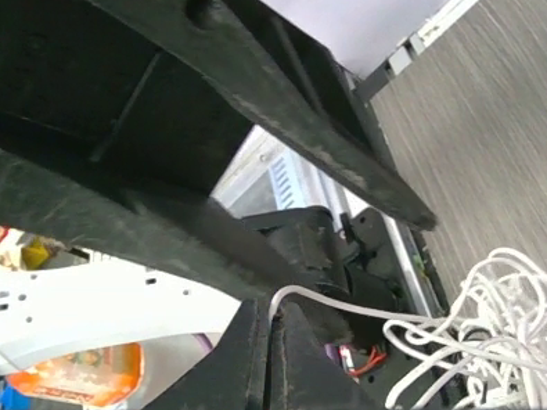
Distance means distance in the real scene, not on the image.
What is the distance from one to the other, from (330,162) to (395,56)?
0.516 meters

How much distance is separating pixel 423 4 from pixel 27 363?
1.720 ft

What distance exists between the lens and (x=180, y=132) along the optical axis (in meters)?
0.174

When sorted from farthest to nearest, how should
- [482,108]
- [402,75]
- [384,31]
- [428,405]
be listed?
1. [384,31]
2. [402,75]
3. [482,108]
4. [428,405]

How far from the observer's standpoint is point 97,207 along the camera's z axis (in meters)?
0.154

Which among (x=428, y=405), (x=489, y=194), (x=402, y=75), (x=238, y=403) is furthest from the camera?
(x=402, y=75)

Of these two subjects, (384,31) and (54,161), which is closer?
(54,161)

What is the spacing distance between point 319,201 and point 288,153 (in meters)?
0.094

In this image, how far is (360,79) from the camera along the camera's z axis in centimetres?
69.7

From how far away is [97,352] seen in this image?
0.709 m

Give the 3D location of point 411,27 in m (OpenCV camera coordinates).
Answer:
(0.153, -0.195, 0.670)

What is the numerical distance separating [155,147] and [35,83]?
3.6 cm

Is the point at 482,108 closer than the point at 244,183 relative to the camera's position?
Yes

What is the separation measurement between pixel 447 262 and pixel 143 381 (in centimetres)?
45.3

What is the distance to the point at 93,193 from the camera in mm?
153

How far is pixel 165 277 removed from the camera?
0.398 meters

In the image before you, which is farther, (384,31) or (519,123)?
(384,31)

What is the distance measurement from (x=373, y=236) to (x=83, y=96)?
40.4cm

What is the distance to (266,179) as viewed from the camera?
2.315ft

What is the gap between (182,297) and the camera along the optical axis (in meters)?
0.395

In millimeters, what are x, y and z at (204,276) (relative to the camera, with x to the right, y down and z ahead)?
(-19, 19, 162)

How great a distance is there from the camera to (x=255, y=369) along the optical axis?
9.6 centimetres

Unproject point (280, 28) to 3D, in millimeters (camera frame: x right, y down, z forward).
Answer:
(2, -52, 182)
